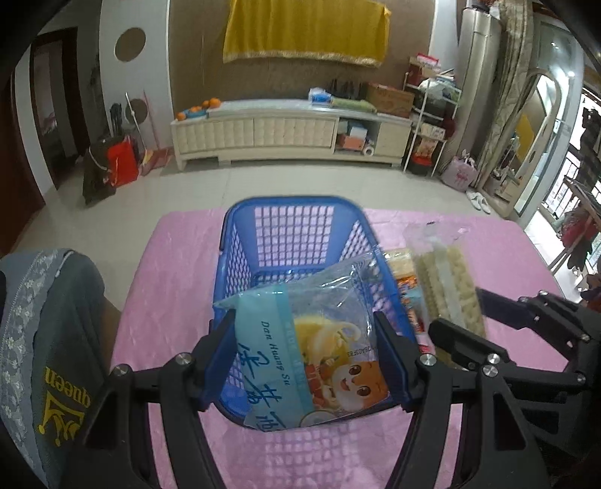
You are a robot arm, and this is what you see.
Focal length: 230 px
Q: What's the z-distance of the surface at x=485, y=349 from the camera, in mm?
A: about 83 mm
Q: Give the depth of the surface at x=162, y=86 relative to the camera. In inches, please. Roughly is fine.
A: about 46 in
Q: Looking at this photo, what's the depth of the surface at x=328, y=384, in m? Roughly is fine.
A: about 0.09 m
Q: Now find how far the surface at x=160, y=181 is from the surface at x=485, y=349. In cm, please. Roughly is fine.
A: about 177 cm
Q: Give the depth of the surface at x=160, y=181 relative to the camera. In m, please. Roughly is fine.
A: about 1.34 m
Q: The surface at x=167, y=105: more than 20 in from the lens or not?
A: yes
